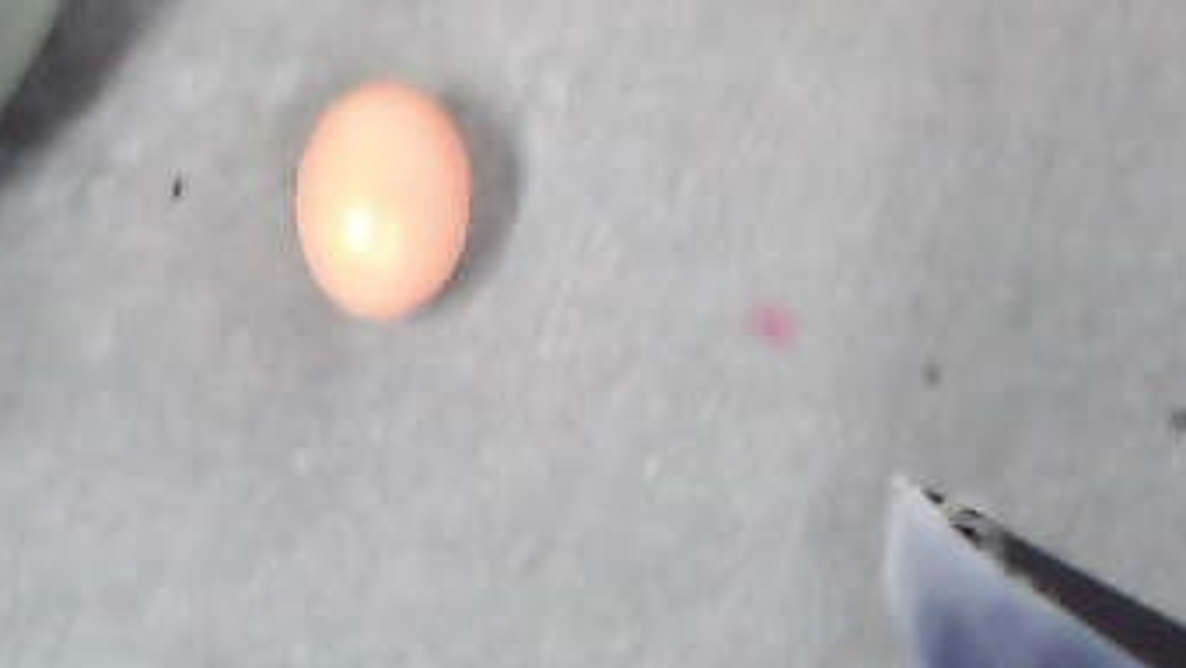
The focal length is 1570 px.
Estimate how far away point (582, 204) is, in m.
0.396
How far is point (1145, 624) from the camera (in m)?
0.108
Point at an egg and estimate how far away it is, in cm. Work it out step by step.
Position in the image: (383, 197)
Edge pixels: (384, 82), (384, 320)
Span in pixels = 320 − 82 = 238 px
Actual span ≈ 5.8 cm
Depth = focal length × actual span / span in pixels = 1570 × 5.8 / 238 = 38.3 cm
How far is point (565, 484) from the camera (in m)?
0.368
